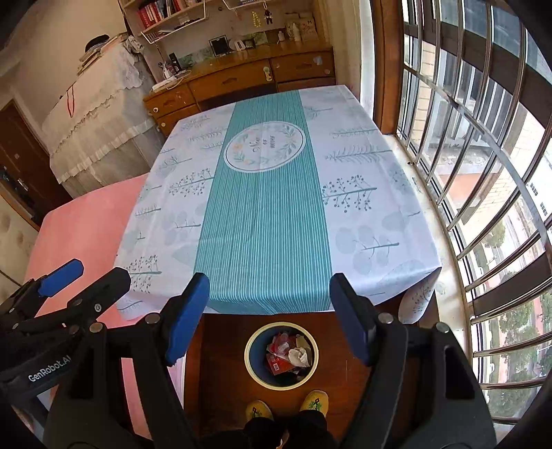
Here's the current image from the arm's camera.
### Need the camera-distance difference: pixel (118, 68) minus pixel (166, 263). Tell me briefly.
Looks like 52.1 centimetres.

### Estimate the distance between the camera and the crumpled white paper near (300, 356). Tell me briefly.
Maybe 59.6 centimetres.

### Pixel (309, 311) or pixel (198, 337): which one is farther away from the camera? Answer in a sentence.
My answer is pixel (198, 337).

### How much farther off is pixel (146, 88) than pixel (187, 130)? Tell me briefly.
Approximately 47.1 centimetres.

### How far is the teal-and-white tablecloth near (262, 214) from where the picture was taken? Tell me briefly.
About 38.4 centimetres.

### Tell me the distance between the camera and pixel (240, 41). Tell me briefly.
About 111.2 centimetres from the camera.

### Please determine how far apart the teal-and-white tablecloth near (262, 214) and the crumpled white paper near (300, 356) are. Tell me briefly.
Looks like 52.7 centimetres.

